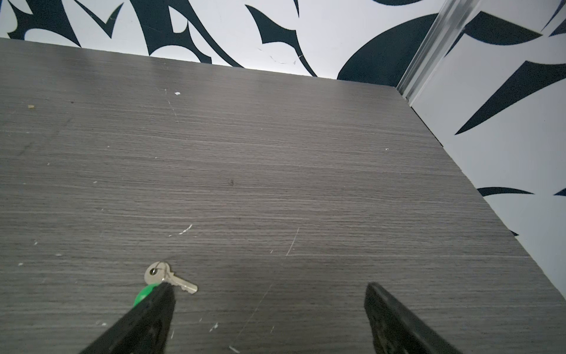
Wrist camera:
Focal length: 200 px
Input: Does the direction the gripper faces take it within 5 cm of the small silver key located at (158,273)?
[a] Yes [b] No
Output: b
Input: how far till the fingertips are even with the small silver key located at (158,273)
[a] 3.7 cm [b] 2.0 cm
Output: a
